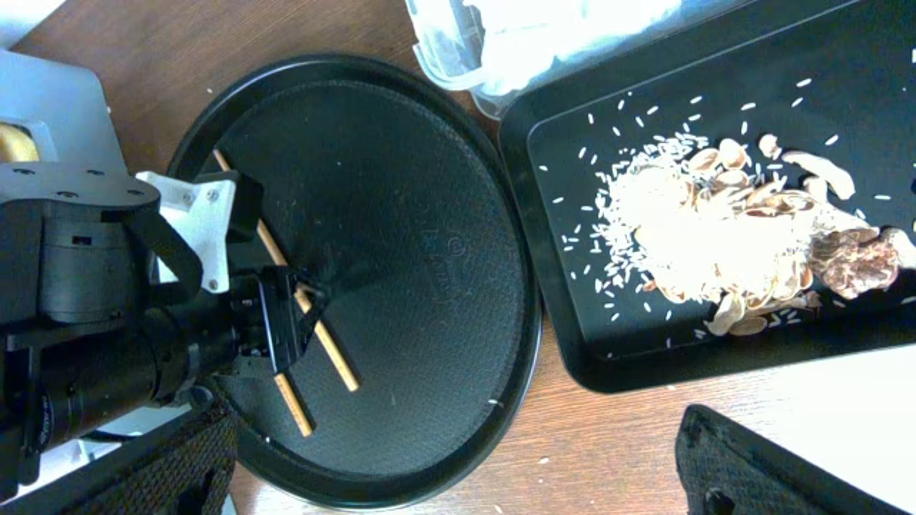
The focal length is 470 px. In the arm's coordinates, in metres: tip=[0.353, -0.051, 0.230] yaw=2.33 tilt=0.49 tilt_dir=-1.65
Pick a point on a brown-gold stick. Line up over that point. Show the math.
Brown-gold stick: pixel (325, 338)
Where the gripper would land: (572, 285)
Error right in the picture ≈ -0.200 m
Error up in the picture ≈ -0.055 m
Picture right, in the arm's axes = (cos(yaw), sin(yaw)) = (cos(2.33), sin(2.33)) = (-0.688, 0.725)
Picture up, in the arm's axes = (-sin(yaw), cos(yaw)) = (-0.725, -0.688)
Move = error right × picture right + error up × picture up = -0.200 × (-0.688, 0.725) + (-0.055) × (-0.725, -0.688) = (0.177, -0.107) m
Goal = tip + move = (0.353, -0.051) + (0.177, -0.107) = (0.530, -0.158) m
Length of the move = √(0.177² + (-0.107)²) = 0.207 m
Lined up before the move (within 0.02 m)? 0.207 ≥ 0.02, so no
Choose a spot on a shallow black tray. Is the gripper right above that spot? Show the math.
Shallow black tray: pixel (739, 59)
Where the gripper would land: (572, 285)
Error right in the picture ≈ 0.095 m
Error up in the picture ≈ 0.140 m
Picture right, in the arm's axes = (cos(yaw), sin(yaw)) = (cos(2.33), sin(2.33)) = (-0.688, 0.725)
Picture up, in the arm's axes = (-sin(yaw), cos(yaw)) = (-0.725, -0.688)
Move = error right × picture right + error up × picture up = 0.095 × (-0.688, 0.725) + 0.140 × (-0.725, -0.688) = (-0.167, -0.027) m
Goal = tip + move = (0.353, -0.051) + (-0.167, -0.027) = (0.186, -0.078) m
Length of the move = √((-0.167)² + (-0.027)²) = 0.169 m
Lined up (within 0.02 m)? 0.169 ≥ 0.02, so no
